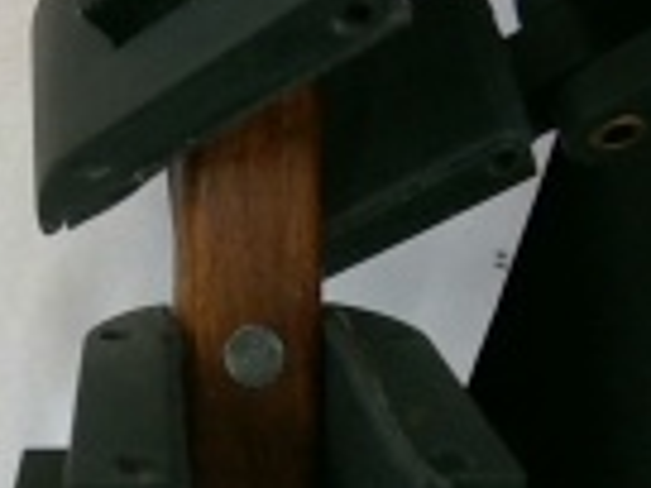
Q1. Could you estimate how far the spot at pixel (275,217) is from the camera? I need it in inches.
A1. 3.5

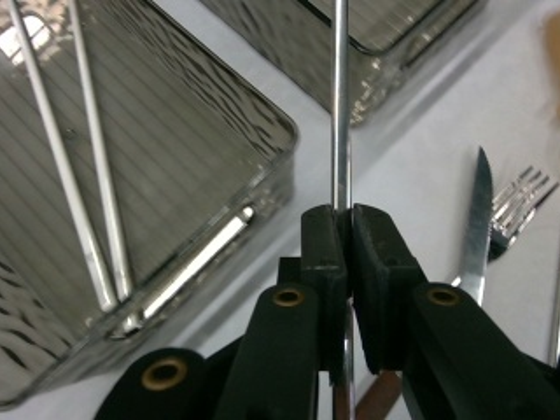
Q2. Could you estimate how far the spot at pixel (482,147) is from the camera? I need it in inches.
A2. 8.9

